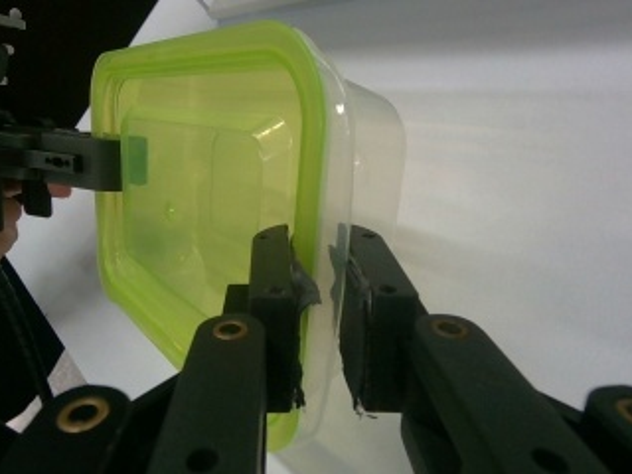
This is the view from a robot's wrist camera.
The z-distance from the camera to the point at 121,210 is 20 centimetres.
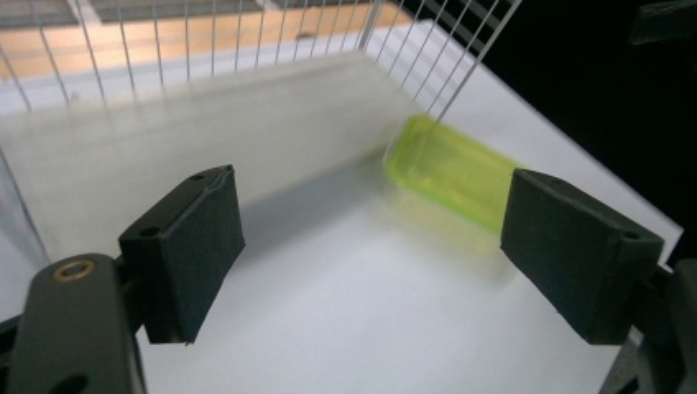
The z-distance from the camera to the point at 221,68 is 37 centimetres.
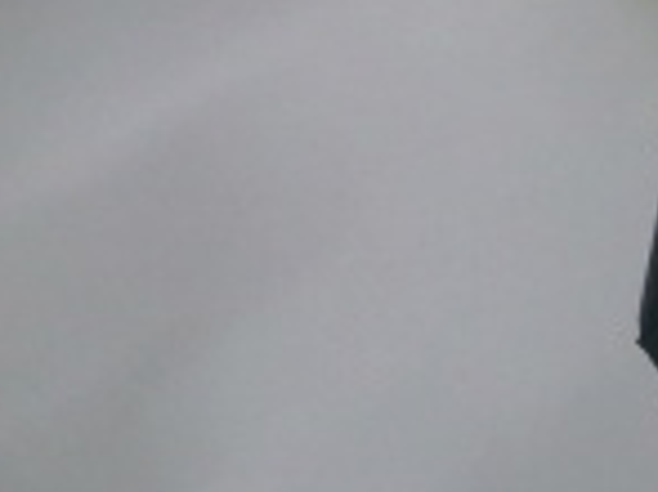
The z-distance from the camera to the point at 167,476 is 17 centimetres.
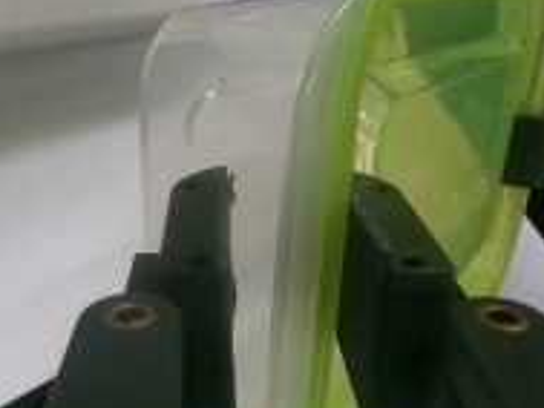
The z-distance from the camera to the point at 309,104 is 9 centimetres.
